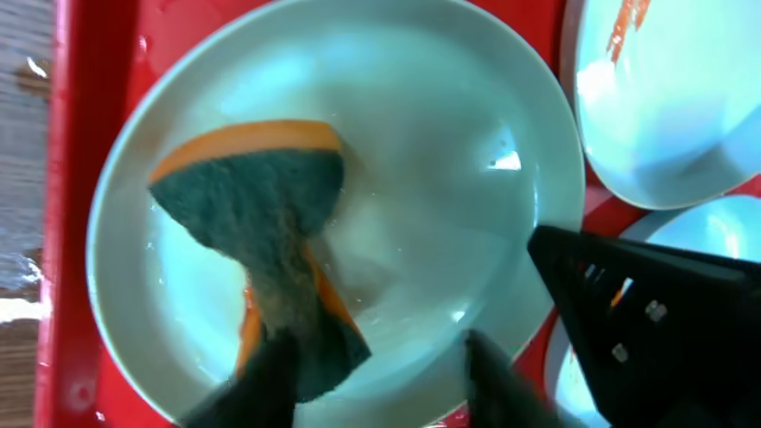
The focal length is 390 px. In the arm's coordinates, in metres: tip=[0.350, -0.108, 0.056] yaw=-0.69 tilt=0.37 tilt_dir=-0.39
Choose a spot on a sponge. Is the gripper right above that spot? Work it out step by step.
Sponge: at (246, 184)
Spot straight below the gripper: (322, 249)
Offset right in the picture ≈ -0.026 m
Offset up in the picture ≈ 0.036 m
Picture right, in the arm's axes = (cos(yaw), sin(yaw)) = (cos(-0.69), sin(-0.69)) = (0.771, -0.637)
Picture up, in the arm's axes = (-sin(yaw), cos(yaw)) = (0.637, 0.771)
Move = offset right × picture right + offset up × picture up = -0.026 × (0.771, -0.637) + 0.036 × (0.637, 0.771) = (0.003, 0.044) m
Target = tip + move = (0.350, -0.108) + (0.003, 0.044) = (0.353, -0.064) m
Length of the move = √(0.003² + 0.044²) = 0.044 m
Lined up (within 0.02 m)? 0.044 ≥ 0.02, so no
